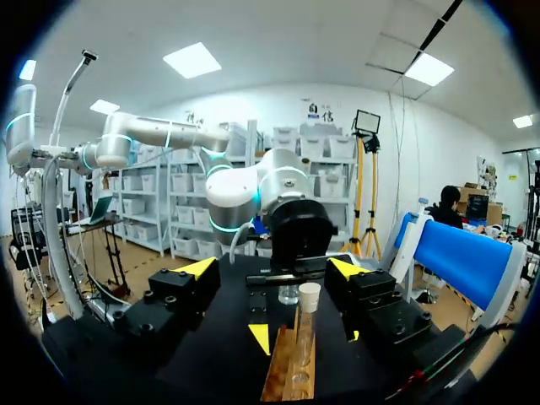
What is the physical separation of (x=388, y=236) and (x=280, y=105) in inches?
97.21

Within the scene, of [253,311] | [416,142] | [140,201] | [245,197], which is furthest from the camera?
[140,201]

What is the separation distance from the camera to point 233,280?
53.6cm

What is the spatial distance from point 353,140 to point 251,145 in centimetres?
111.2

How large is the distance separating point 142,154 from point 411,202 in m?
4.241

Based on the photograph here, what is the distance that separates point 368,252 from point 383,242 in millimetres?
595

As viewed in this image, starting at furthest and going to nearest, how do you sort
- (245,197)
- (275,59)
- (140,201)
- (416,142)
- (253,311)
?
(140,201)
(416,142)
(275,59)
(245,197)
(253,311)

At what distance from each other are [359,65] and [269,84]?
4.554 feet

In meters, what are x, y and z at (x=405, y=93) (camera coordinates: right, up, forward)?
(2.111, 1.662, 1.887)

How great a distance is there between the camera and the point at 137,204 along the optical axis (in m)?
2.451

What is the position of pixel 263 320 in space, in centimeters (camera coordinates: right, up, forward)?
(-1.0, -12.4, 14.8)

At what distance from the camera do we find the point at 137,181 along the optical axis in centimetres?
241.3

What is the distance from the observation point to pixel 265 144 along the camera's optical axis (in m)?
2.399

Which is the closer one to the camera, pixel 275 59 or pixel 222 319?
pixel 222 319

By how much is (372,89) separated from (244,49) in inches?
77.34

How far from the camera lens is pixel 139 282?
140.6 cm

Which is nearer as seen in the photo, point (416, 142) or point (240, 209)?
point (240, 209)

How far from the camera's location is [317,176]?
1.770 m

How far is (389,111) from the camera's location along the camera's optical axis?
6.806 ft

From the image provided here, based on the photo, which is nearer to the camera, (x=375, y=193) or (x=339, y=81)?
(x=375, y=193)

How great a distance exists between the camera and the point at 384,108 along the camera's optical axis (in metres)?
2.088

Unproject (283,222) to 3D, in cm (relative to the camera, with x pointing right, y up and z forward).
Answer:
(1.0, -2.4, 16.8)

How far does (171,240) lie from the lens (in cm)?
218.8
